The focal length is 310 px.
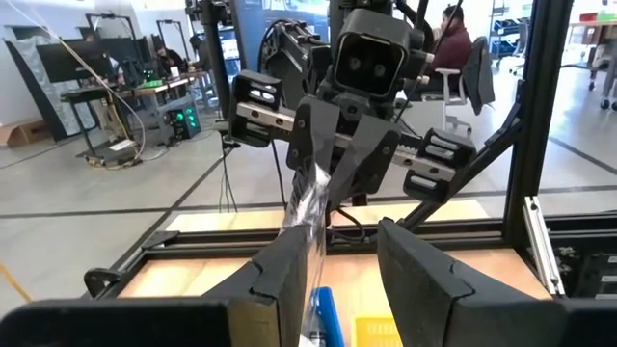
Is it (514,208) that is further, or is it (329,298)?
(514,208)

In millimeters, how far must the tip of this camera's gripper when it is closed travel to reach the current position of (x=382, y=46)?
150

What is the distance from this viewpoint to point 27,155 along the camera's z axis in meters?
4.708

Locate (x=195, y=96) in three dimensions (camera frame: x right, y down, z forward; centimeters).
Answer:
(-185.4, -128.6, 498.8)

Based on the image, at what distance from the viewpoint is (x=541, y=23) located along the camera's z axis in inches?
15.91

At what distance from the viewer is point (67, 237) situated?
8.083 ft

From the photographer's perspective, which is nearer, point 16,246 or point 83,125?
point 16,246

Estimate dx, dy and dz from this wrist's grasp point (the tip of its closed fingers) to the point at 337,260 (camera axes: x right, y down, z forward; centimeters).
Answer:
(4.0, 13.8, 47.6)

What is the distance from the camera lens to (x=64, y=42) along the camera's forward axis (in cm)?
346.1

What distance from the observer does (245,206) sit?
2589 mm

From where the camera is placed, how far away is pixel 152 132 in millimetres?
4575

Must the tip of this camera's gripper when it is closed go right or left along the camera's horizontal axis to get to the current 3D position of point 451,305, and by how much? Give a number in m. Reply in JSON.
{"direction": "right", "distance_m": 0.017}

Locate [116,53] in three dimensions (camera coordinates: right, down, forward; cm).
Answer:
(-252.1, -160.1, 400.0)

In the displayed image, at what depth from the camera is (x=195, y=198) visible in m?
2.877

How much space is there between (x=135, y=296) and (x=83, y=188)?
357.6cm

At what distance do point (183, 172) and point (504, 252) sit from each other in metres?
3.484

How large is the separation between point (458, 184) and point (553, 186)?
8.601 ft

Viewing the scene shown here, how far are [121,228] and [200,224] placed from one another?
218.5 cm

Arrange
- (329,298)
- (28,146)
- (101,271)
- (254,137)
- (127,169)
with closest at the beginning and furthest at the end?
(254,137)
(329,298)
(101,271)
(127,169)
(28,146)

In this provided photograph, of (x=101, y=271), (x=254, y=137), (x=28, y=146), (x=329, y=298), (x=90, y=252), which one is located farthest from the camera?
(x=28, y=146)

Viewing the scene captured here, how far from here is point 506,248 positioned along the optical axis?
21.88 inches

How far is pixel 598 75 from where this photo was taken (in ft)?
13.073

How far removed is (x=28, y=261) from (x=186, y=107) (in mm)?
3057

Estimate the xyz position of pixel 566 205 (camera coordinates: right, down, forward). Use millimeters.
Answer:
(1707, 192, 2062)

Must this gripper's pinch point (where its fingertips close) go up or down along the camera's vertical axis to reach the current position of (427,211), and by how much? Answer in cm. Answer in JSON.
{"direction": "down", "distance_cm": 4.0}

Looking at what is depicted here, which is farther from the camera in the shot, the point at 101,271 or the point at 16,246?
the point at 16,246

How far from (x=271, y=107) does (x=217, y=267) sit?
0.461m
